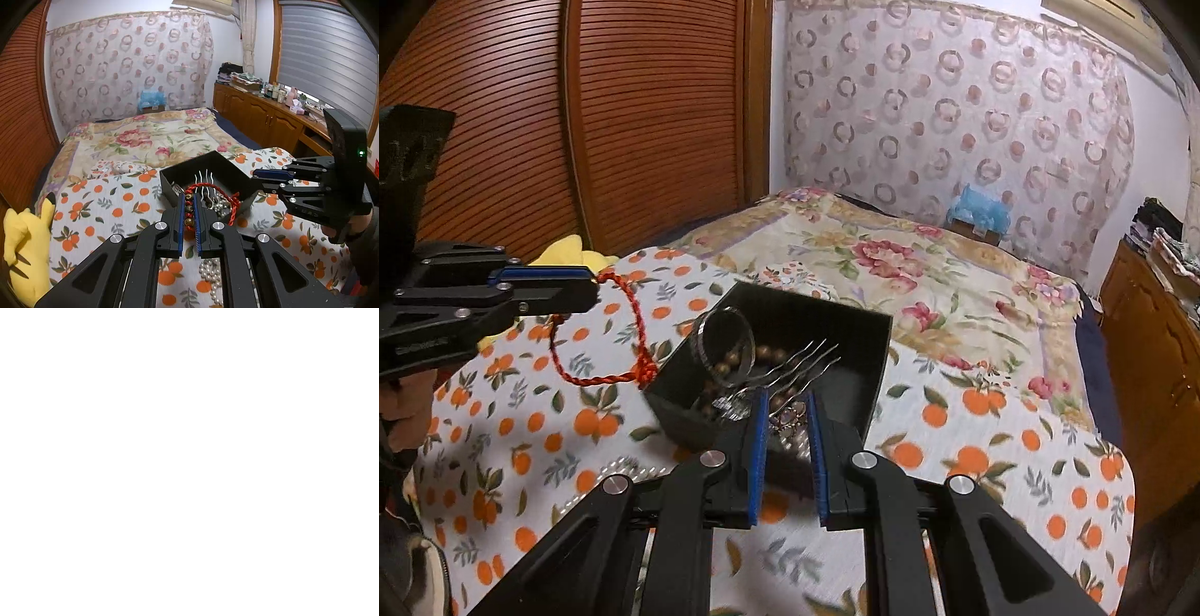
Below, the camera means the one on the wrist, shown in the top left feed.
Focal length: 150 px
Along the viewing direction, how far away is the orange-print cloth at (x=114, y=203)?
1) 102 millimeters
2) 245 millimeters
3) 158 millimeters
2)
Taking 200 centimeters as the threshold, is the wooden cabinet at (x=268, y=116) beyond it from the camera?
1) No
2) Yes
1)
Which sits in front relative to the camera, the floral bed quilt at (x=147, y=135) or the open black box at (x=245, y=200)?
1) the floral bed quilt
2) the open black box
2)
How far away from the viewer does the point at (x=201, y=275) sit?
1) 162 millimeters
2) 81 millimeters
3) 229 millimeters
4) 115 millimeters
1)
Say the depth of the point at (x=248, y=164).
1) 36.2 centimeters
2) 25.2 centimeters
1)
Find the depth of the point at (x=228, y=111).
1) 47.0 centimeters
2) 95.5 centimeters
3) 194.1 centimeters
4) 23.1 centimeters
3)
